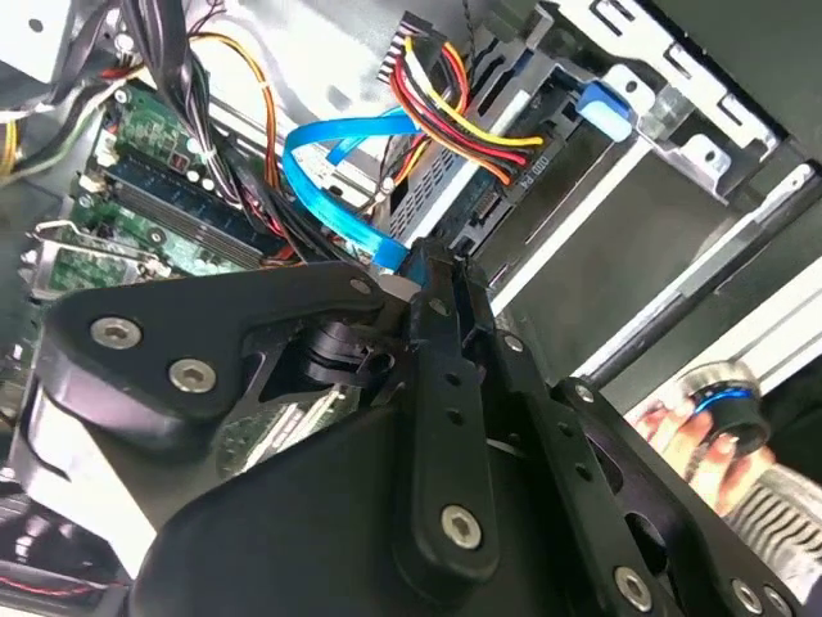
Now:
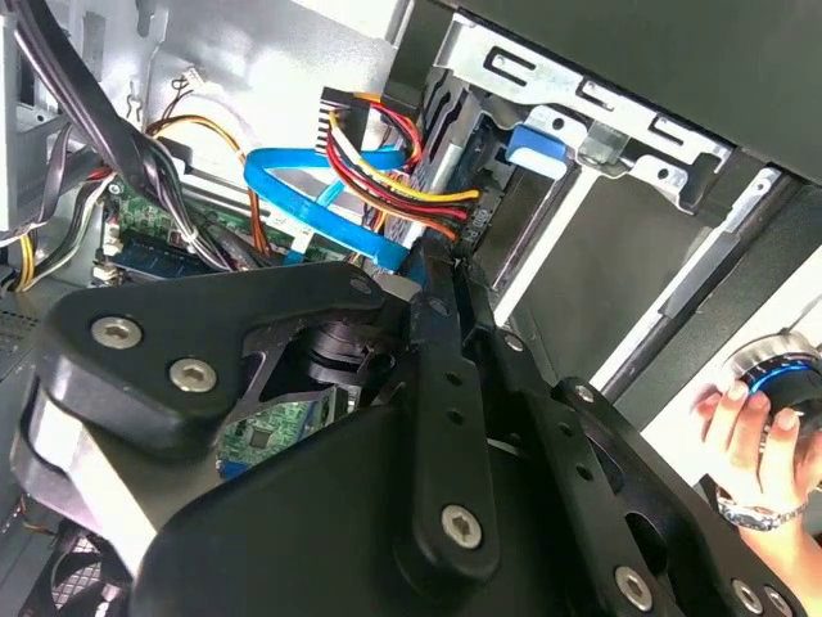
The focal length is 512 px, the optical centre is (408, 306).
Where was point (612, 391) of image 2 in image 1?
[617, 361]
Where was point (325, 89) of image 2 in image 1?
[406, 13]
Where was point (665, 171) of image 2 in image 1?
[712, 154]
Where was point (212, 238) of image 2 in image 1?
[228, 161]
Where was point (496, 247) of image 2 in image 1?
[539, 204]
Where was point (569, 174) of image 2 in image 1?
[625, 140]
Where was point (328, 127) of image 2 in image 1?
[400, 53]
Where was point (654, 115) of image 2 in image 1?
[725, 90]
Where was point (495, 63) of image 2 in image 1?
[599, 7]
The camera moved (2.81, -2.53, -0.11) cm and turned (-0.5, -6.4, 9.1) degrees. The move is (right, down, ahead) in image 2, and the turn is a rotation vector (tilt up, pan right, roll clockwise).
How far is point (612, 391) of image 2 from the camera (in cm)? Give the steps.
Match in image 1: (617, 361)
Lens distortion: small
With the camera's turn undone = (617, 361) rotated by (0.5, 6.4, -9.1) degrees = (693, 319)
Shift in x = 693 - 612 = 81 px
Pixels from centre = 693 - 408 = 285 px
Depth = (focal length · move right - pixels from centre · move ahead) / shift = (512 · 2.81 - 285 · (-0.11)) / 81 = (1438.72 - (-31.35)) / 81 = 1470.07 / 81 = 18.1 cm
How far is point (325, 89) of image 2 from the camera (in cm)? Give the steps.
Match in image 1: (406, 13)
Lens distortion: small
With the camera's turn undone = (406, 13) rotated by (0.5, 6.4, -9.1) degrees = (416, 6)
Shift in x = 416 - 325 = 91 px
Pixels from centre = 416 - 408 = 8 px
Depth = (focal length · move right - pixels from centre · move ahead) / shift = (512 · 2.81 - 8 · (-0.11)) / 91 = (1438.72 - (-0.88)) / 91 = 1439.6 / 91 = 15.8 cm
